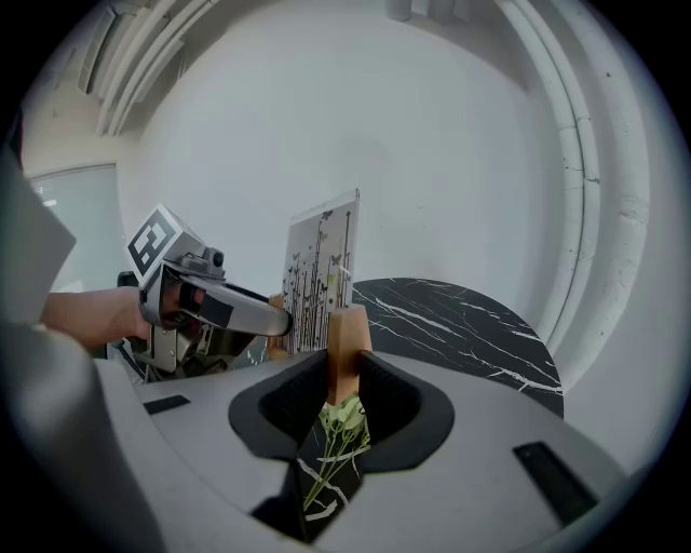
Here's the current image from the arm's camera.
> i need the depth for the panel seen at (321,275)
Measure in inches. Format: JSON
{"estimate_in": 4.7}
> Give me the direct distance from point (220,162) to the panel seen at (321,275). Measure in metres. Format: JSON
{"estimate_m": 1.019}
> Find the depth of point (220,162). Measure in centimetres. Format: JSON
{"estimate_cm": 63.8}
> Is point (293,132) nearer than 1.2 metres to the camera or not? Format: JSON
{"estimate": true}
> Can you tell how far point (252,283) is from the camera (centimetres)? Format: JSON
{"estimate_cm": 84.6}
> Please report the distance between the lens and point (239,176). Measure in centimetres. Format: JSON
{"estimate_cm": 64.8}
